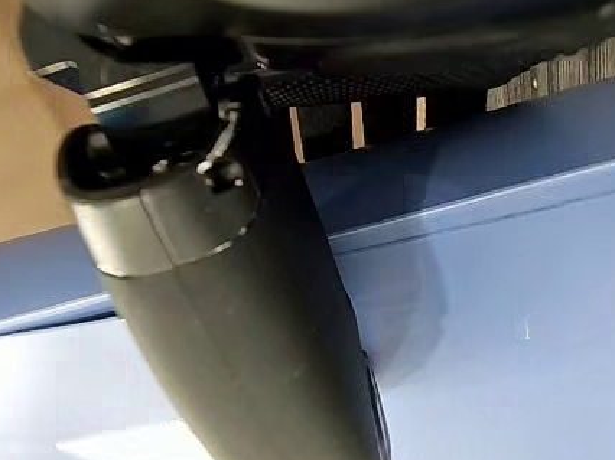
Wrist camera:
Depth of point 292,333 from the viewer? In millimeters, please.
Close to 66 millimeters.

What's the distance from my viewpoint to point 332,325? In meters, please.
Roughly 0.072 meters from the viewpoint.

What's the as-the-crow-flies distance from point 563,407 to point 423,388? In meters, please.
Around 0.040 meters, point to point.

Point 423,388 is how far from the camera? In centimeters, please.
The depth is 11.2 centimeters.

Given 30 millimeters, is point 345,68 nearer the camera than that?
no

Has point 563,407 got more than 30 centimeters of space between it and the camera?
no

